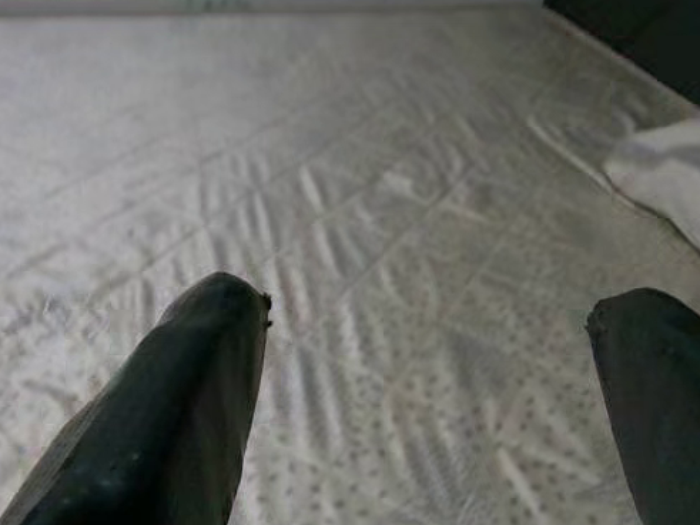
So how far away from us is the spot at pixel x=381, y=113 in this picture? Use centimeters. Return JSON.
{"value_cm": 89.0}
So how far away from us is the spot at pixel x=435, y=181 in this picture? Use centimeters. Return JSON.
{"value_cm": 75.0}
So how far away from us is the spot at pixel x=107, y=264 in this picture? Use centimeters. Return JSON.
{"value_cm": 60.1}
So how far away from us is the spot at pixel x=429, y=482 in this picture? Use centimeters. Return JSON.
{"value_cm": 42.6}
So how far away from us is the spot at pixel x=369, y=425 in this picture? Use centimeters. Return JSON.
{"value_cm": 46.2}
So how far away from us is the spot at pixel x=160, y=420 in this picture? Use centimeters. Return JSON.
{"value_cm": 6.3}
